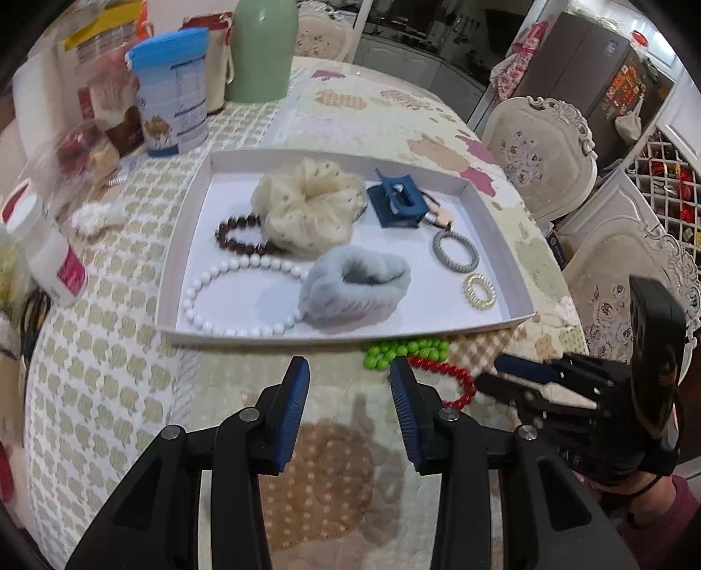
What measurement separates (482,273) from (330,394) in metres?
0.22

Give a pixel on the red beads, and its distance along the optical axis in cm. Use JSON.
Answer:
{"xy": [458, 374], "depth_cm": 21.2}

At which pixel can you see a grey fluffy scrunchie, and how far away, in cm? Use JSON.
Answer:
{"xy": [355, 290], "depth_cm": 17.4}

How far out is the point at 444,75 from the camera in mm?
2127

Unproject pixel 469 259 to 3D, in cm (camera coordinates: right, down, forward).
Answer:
(13.8, -4.1, 28.9)

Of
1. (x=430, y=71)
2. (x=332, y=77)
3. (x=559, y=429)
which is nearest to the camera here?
(x=559, y=429)

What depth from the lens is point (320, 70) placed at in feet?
1.80

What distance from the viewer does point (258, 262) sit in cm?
21.4

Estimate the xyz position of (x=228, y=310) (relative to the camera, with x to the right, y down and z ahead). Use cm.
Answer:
(-9.4, 1.3, 19.4)

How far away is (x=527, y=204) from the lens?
2.261 ft

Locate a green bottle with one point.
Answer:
(261, 48)

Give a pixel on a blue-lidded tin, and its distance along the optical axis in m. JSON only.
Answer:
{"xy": [173, 97], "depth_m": 0.202}

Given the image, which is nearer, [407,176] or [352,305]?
[352,305]

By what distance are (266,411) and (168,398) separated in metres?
0.13

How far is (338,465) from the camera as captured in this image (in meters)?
0.16

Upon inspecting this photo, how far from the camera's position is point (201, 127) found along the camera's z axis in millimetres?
275

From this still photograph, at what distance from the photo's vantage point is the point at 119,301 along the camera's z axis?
171mm

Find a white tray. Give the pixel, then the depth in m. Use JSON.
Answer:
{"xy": [423, 296], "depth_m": 0.246}

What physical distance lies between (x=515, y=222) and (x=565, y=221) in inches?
60.01

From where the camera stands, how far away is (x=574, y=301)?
56.0 centimetres

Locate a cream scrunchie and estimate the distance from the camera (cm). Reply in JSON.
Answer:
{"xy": [307, 206], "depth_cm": 22.1}

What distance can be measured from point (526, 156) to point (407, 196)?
719 millimetres

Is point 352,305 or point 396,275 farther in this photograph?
point 396,275
